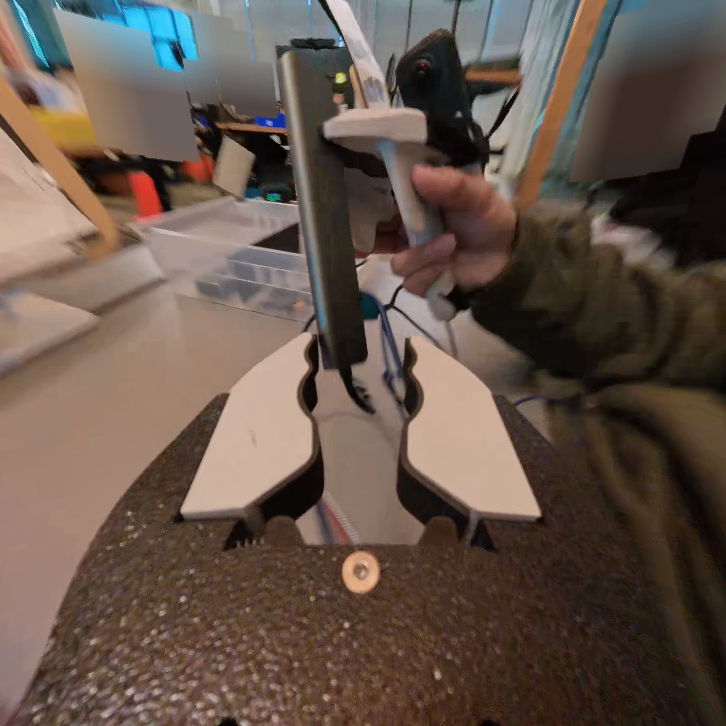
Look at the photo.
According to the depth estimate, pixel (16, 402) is 30.2 centimetres from the camera.
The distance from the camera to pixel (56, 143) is 133.4 centimetres.
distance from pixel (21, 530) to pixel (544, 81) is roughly 626.2 centimetres
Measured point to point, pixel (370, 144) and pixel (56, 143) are 198.5 centimetres apart.
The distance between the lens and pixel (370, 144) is 15.2 centimetres.
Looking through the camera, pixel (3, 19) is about 394.7 centimetres away.
